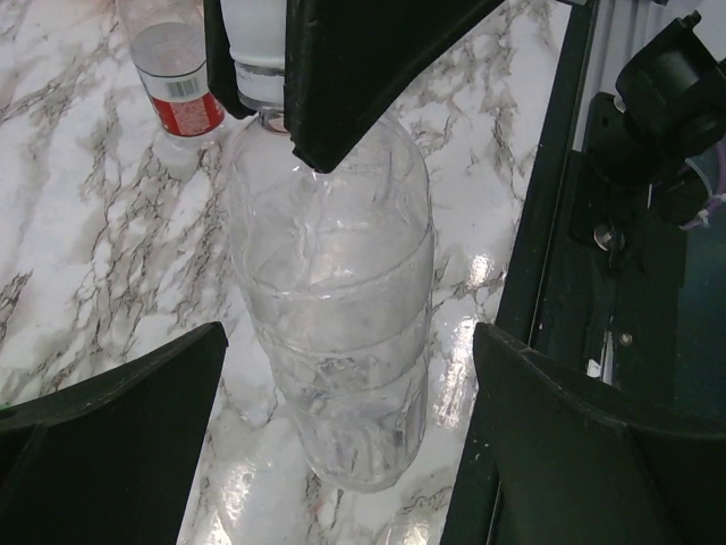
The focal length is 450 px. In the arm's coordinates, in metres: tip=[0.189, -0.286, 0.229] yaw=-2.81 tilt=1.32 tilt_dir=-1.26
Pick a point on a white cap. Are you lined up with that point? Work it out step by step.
White cap: pixel (253, 22)
Going straight down, the gripper lands at: (347, 333)
Offset right in the image ≈ -0.023 m
Offset up in the image ≈ 0.038 m
Image right, in the arm's axes = (cos(yaw), sin(yaw)) = (cos(-2.81), sin(-2.81)) = (-0.946, -0.326)
Image up, in the arm's axes = (-sin(yaw), cos(yaw)) = (0.326, -0.946)
Move = offset right × image right + offset up × image up = -0.023 × (-0.946, -0.326) + 0.038 × (0.326, -0.946) = (0.034, -0.028) m
New position = tip + move = (0.189, -0.286) + (0.034, -0.028) = (0.223, -0.314) m
Length of the move = √(0.034² + (-0.028)²) = 0.044 m
Lined up (within 0.02 m)? 0.044 ≥ 0.02, so no
